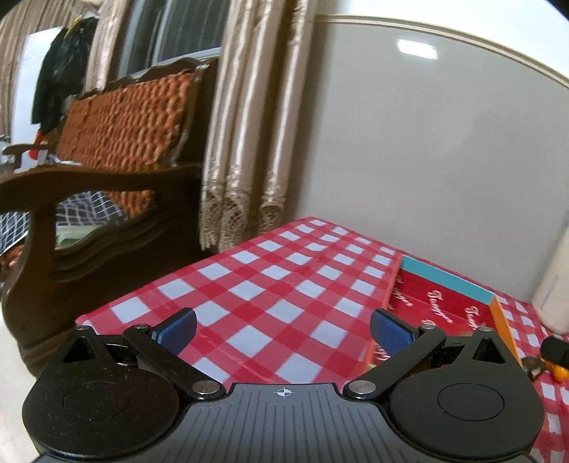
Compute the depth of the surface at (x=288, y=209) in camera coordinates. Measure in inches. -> The surface at (x=288, y=209) sits about 28.5 inches away.
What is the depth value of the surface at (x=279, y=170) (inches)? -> It's about 24.5 inches away.
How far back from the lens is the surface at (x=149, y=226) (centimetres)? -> The depth is 66.7 centimetres.
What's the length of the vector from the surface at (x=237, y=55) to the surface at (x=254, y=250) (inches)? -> Close to 18.4 inches.
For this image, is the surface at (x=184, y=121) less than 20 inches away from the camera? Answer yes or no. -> no
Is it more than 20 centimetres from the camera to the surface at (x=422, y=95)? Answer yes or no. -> yes
